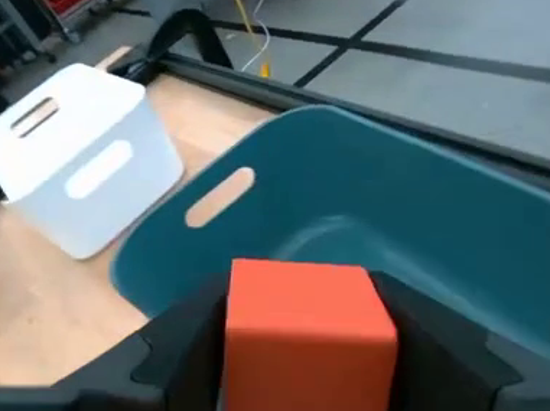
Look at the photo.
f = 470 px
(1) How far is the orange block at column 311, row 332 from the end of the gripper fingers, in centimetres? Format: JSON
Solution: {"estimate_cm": 3}
